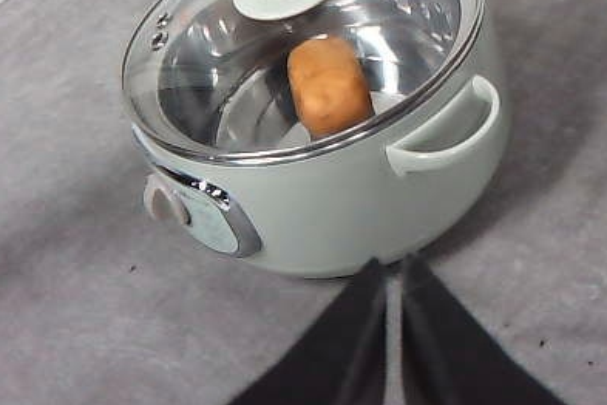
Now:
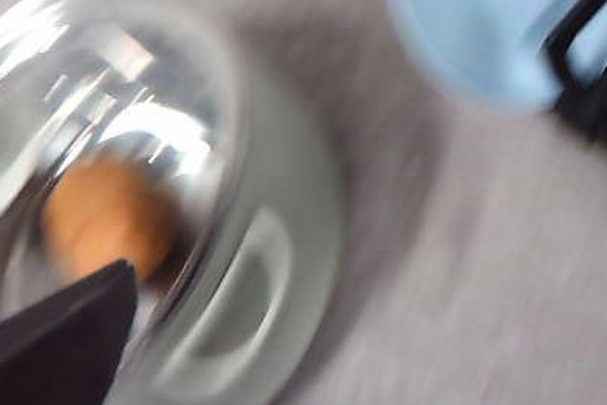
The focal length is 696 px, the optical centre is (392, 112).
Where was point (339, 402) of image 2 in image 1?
[467, 278]
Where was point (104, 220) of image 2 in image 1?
[335, 72]
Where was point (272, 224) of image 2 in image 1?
[489, 86]
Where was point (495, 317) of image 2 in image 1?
out of view
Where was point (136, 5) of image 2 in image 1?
out of view
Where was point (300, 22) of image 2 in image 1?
hidden
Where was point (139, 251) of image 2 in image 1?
[354, 103]
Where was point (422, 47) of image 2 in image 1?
out of view
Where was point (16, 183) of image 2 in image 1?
out of view
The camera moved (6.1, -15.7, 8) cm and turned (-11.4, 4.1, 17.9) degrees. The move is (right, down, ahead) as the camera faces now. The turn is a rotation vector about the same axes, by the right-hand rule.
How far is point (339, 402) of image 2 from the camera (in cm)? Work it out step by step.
Same point in image 1: (467, 278)
Lens distortion: small
Corrected for the turn = (467, 278) rotated by (11.4, -4.1, -17.9) degrees = (441, 116)
Disparity in y = 116 - 402 = -286 px
Pixels from centre = 116 - 112 = 4 px
Depth = (focal length * move down - pixels from centre * move ahead) / disparity = (696 * (-15.7) - 4 * 8) / (-286) = (-10927.2 - 32) / (-286) = -10959.2 / (-286) = 38.3 cm
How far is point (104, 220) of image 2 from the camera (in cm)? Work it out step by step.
Same point in image 1: (335, 72)
Lens distortion: small
Corrected for the turn = (335, 72) rotated by (11.4, -4.1, -17.9) degrees = (251, -41)
Disparity in y = -41 - 220 = -261 px
Pixels from centre = -41 - 112 = -153 px
Depth = (focal length * move down - pixels from centre * move ahead) / disparity = (696 * (-15.7) - (-153) * 8) / (-261) = (-10927.2 - (-1224)) / (-261) = -9703.2 / (-261) = 37.2 cm
